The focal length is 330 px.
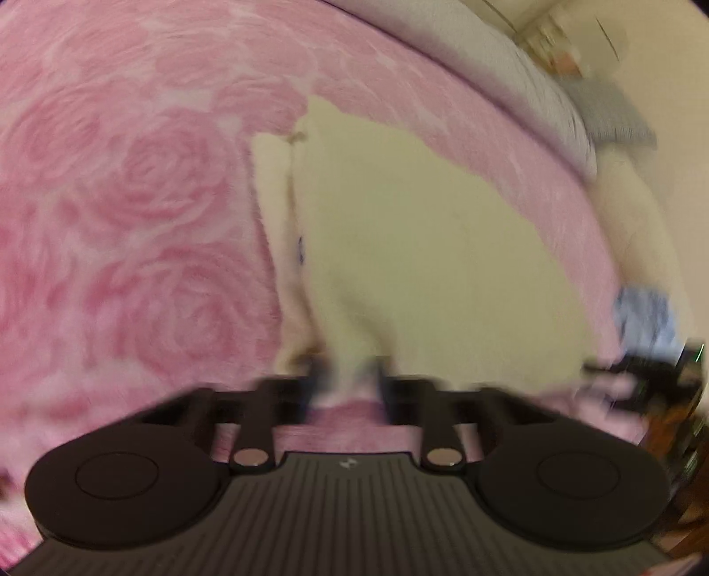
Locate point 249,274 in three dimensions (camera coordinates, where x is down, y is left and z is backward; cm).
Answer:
(-0.4, 6.4, -20.7)

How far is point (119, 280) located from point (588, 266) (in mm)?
954

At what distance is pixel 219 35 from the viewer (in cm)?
29.4

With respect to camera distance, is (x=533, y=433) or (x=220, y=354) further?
(x=220, y=354)

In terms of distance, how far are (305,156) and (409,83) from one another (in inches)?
15.05

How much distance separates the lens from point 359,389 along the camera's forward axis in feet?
0.612

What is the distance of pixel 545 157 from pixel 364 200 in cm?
95.3

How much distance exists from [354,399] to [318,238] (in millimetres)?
107

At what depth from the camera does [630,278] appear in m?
0.866

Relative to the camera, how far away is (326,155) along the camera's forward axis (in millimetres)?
261

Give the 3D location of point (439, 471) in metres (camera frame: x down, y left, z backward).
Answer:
(0.038, -0.019, -0.057)

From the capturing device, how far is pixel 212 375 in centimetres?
16.7

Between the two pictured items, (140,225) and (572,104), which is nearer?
(140,225)

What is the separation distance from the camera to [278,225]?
22.1cm

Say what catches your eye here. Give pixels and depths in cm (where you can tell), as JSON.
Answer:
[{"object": "pale yellow garment", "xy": [421, 248]}, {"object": "pink rose-patterned blanket", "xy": [133, 213], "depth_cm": 17.7}]

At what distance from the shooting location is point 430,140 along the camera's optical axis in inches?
17.59

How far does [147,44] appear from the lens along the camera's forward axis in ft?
0.766

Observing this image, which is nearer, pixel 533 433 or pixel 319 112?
pixel 533 433
